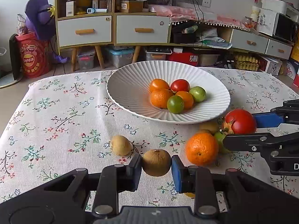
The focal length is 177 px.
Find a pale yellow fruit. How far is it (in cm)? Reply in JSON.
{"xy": [120, 145], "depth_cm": 20.9}
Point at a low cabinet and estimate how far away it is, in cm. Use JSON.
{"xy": [256, 44], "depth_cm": 131.5}
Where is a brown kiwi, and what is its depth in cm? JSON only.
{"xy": [156, 162], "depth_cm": 14.0}
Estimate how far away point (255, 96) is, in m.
0.391
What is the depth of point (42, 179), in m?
0.173
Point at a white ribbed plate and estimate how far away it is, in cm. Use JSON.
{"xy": [126, 91], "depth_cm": 29.5}
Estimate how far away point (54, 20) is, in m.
0.908
